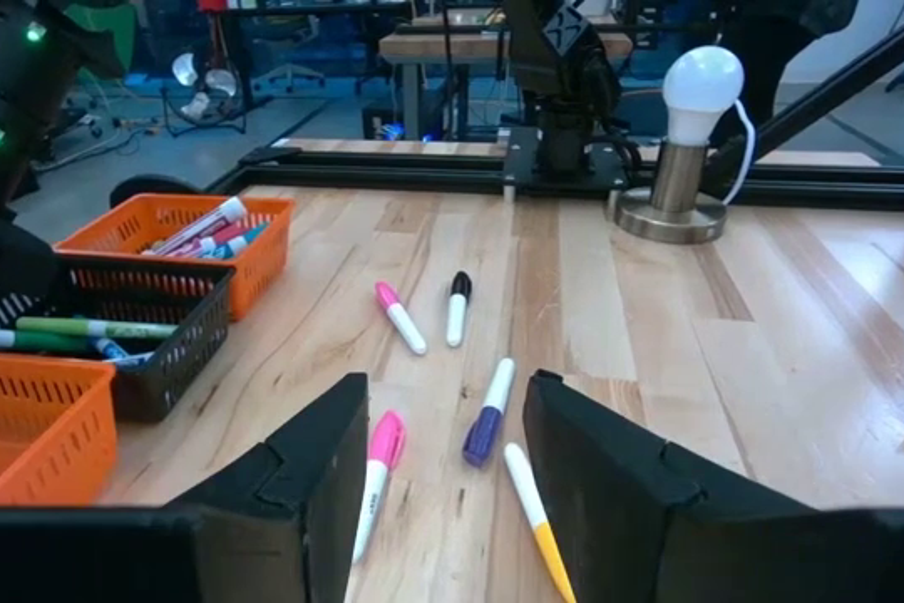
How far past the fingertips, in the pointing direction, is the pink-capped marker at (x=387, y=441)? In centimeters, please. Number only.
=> 14.5
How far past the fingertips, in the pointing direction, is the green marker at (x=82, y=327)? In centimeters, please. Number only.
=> 22.9
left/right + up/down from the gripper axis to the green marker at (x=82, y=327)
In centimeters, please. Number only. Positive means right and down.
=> (-21.9, 7.8)
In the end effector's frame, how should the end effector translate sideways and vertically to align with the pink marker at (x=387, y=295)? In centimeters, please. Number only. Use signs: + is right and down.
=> (-2.1, 7.5)
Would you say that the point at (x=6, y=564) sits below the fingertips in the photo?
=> yes
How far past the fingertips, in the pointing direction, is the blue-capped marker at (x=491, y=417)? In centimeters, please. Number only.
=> 15.7
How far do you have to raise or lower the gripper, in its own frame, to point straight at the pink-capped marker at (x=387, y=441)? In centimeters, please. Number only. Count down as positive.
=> 10.7
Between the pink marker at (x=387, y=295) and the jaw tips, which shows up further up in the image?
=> the pink marker at (x=387, y=295)
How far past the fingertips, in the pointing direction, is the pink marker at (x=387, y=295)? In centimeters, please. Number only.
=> 28.7
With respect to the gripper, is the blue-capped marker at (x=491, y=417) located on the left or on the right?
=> right
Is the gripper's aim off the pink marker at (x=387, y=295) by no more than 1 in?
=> no
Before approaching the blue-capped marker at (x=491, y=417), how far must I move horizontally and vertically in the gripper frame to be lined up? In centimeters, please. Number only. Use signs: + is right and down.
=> (3.8, 10.0)
